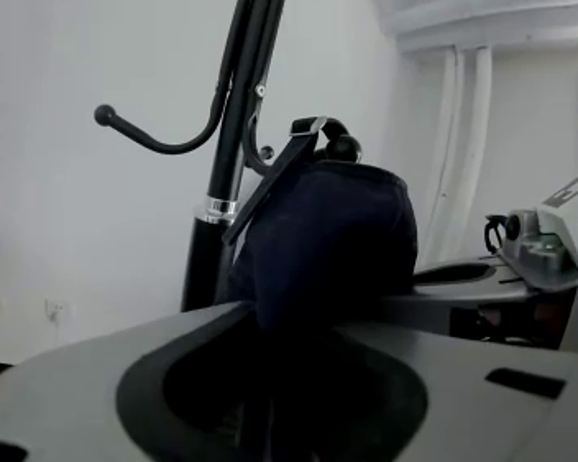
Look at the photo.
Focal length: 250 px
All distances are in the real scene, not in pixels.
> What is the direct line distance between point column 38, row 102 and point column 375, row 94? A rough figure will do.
Close to 155 cm.
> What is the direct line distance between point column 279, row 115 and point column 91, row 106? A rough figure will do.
Close to 70 cm.
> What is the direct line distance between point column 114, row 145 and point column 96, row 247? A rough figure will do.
Close to 34 cm.
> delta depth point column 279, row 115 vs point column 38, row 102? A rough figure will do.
It's 50 cm deeper.
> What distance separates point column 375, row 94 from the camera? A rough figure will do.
Around 127 cm.
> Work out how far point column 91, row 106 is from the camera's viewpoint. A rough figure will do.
About 54 cm from the camera.
